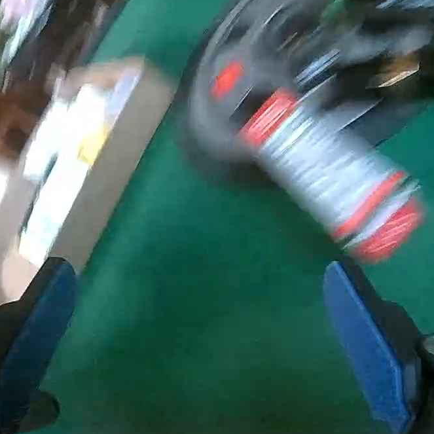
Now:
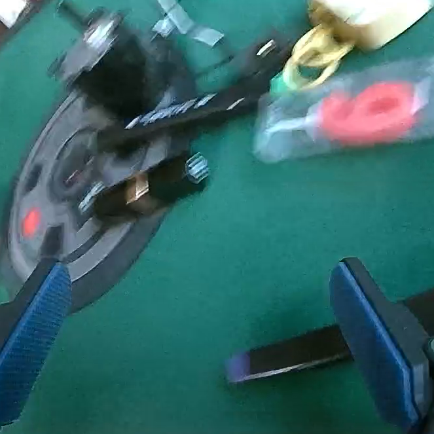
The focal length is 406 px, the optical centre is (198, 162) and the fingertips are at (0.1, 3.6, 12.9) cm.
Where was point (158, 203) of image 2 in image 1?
[411, 94]
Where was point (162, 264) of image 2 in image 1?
[409, 161]
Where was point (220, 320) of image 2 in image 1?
out of view
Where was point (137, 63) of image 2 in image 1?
out of view
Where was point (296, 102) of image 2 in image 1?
out of view
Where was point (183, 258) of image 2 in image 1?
out of view
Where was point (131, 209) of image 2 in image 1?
[378, 91]
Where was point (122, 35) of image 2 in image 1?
out of view
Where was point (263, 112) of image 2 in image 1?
out of view
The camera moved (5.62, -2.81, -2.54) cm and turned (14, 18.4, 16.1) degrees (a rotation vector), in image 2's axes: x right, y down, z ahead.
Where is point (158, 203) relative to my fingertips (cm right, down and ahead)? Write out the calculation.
Same point in image 1: (411, 94)
Lens distortion: too large to triangulate
Estimated depth ≈ 21.2 cm
Right of the camera = (x - centre x) × depth / focal length = (158 - 198) × 21.2 / 406 = -2.1 cm
Down from the camera = (y - centre y) × depth / focal length = (203 - 162) × 21.2 / 406 = 2.1 cm
Offset = (right, down, depth) - fingertips = (-2.1, 2.1, 21.2) - (0.1, 3.6, 12.9) = (-2.2, -1.5, 8.3) cm
Between the fingers? no
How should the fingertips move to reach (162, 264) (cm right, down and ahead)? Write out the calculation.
Same point in image 1: (409, 161)
Lens distortion: too large to triangulate
Estimated depth ≈ 19.9 cm
Right of the camera = (x - centre x) × depth / focal length = (162 - 198) × 19.9 / 406 = -1.8 cm
Down from the camera = (y - centre y) × depth / focal length = (264 - 162) × 19.9 / 406 = 5.0 cm
Offset = (right, down, depth) - fingertips = (-1.8, 5.0, 19.9) - (0.1, 3.6, 12.9) = (-1.9, 1.4, 7.0) cm
Between the fingers? no
